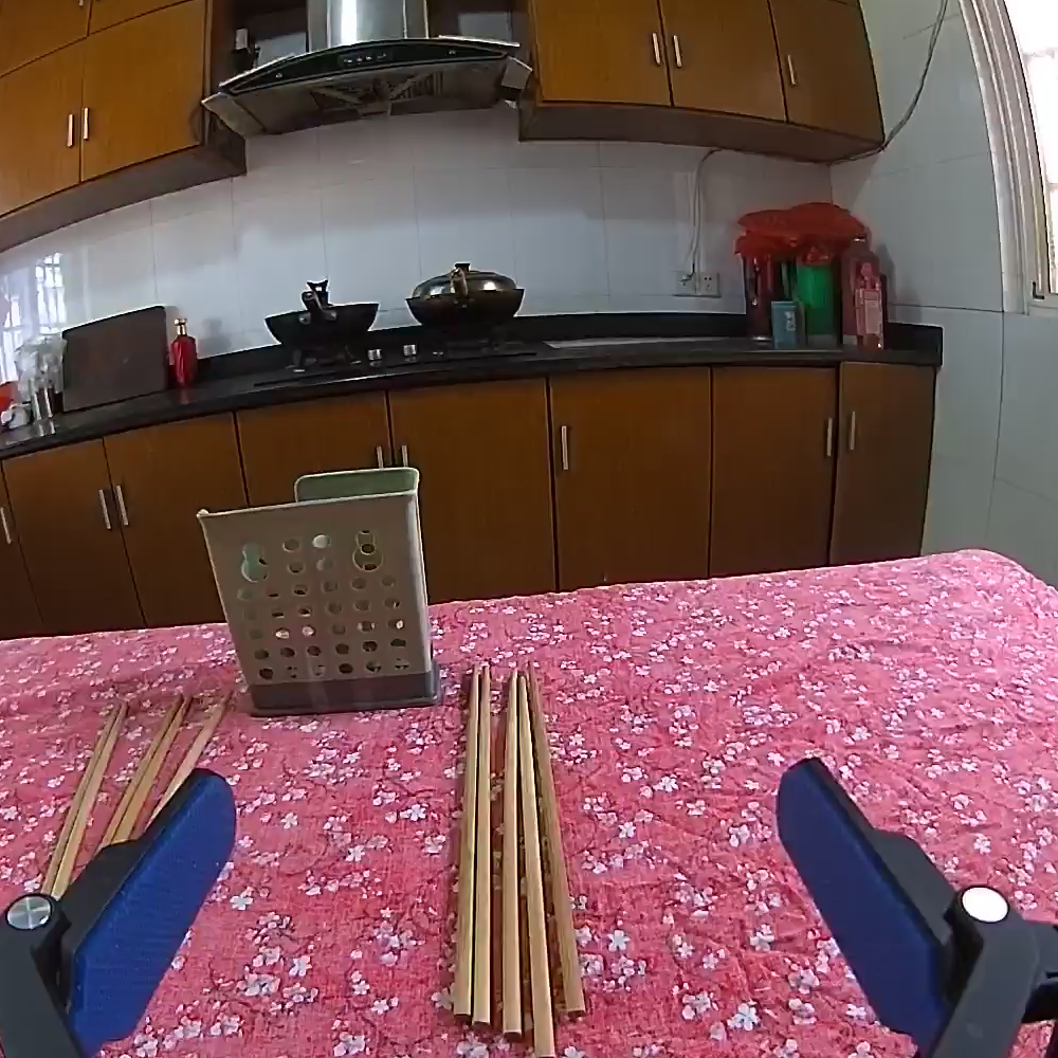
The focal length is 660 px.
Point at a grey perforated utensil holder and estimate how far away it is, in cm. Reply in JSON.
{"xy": [324, 576], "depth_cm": 37.6}
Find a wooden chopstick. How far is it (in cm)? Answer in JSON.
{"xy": [535, 699], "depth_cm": 40.7}
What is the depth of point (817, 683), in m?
0.405
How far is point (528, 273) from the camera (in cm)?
190.4
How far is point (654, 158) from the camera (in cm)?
178.8
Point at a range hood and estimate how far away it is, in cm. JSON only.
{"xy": [370, 59], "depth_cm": 124.6}
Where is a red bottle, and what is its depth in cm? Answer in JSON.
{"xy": [182, 356], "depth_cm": 180.0}
